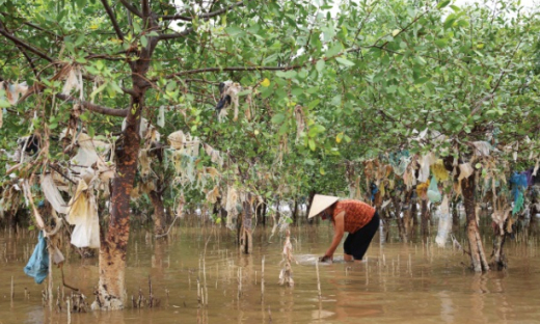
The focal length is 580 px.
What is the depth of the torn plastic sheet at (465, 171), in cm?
947.7
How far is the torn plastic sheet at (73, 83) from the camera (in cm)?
507.0
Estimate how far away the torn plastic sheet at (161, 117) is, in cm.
649.2
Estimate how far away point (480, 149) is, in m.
9.195
